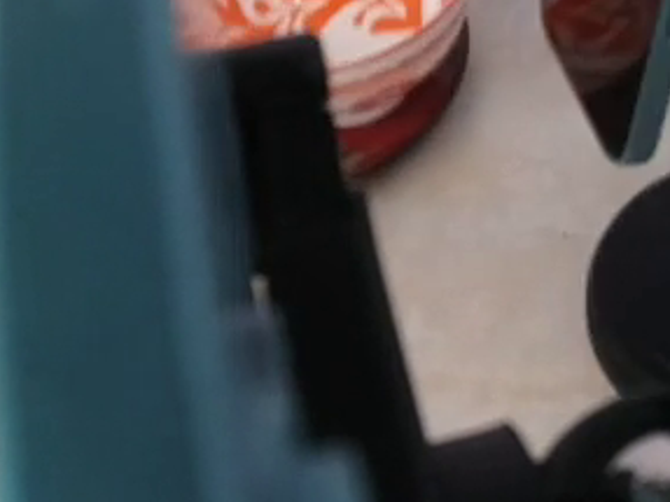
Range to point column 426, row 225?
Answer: Close to 17.1in.
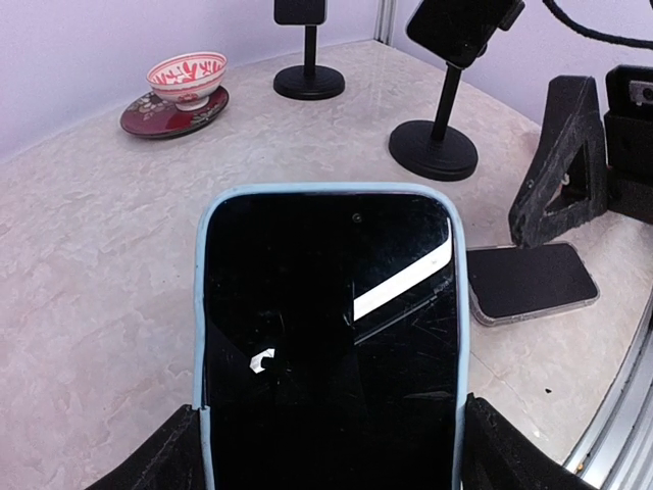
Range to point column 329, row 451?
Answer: Close to 3.4in.
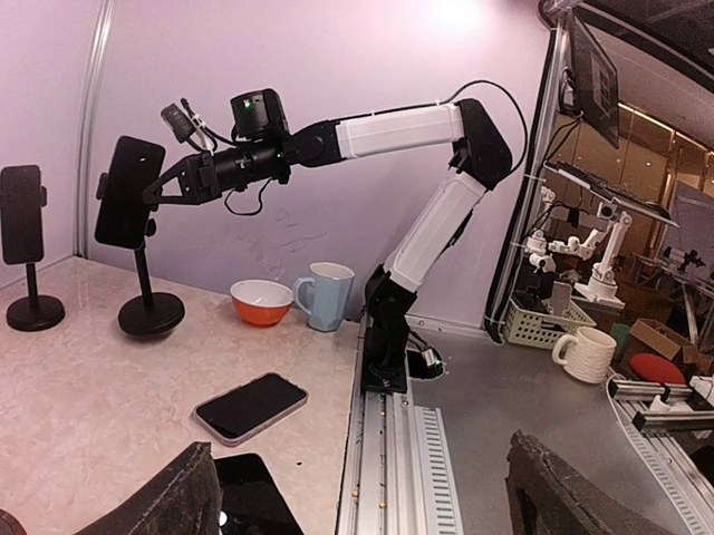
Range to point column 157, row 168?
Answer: Close to 18.3in.
